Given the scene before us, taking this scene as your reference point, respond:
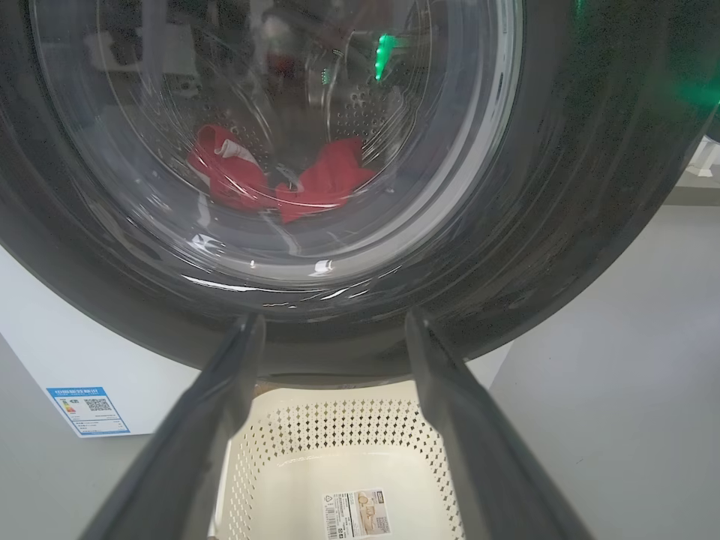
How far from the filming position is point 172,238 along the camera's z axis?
32.2cm

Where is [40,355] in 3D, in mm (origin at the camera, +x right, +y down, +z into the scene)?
(-355, 96, 374)

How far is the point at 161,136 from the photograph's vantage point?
32.1 cm

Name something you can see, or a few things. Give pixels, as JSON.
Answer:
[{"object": "glass", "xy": [304, 181]}]

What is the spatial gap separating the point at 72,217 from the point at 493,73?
0.339 metres

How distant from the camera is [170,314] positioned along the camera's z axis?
0.323 m

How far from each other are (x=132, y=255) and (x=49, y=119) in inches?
4.58

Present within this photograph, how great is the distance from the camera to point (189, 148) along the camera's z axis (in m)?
0.344

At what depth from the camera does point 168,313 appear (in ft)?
1.055

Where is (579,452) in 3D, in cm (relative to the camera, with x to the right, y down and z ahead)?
(31.9, 26.6, 54.9)

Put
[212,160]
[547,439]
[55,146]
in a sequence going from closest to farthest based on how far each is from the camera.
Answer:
1. [55,146]
2. [212,160]
3. [547,439]

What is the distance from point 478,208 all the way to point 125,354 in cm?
39.7

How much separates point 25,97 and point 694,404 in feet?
3.136

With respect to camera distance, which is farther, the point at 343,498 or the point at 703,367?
the point at 703,367

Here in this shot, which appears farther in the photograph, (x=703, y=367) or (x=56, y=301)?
(x=703, y=367)

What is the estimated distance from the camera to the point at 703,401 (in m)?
0.639

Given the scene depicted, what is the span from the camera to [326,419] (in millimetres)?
488

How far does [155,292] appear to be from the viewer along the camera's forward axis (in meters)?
0.311
